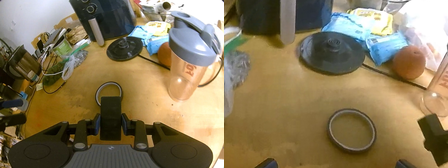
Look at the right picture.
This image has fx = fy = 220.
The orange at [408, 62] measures 77 millimetres across.
